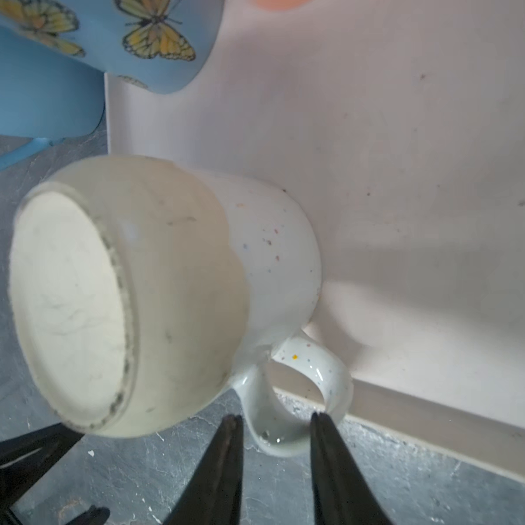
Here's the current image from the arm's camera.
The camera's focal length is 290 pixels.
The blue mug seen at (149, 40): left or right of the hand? left
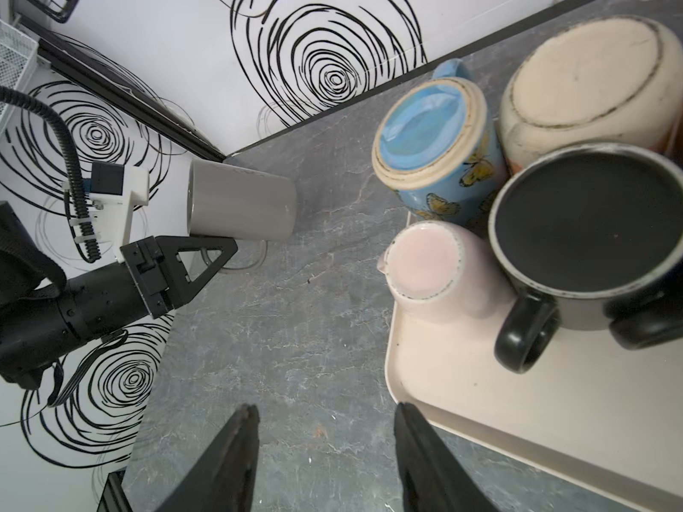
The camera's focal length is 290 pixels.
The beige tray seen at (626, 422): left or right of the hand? right
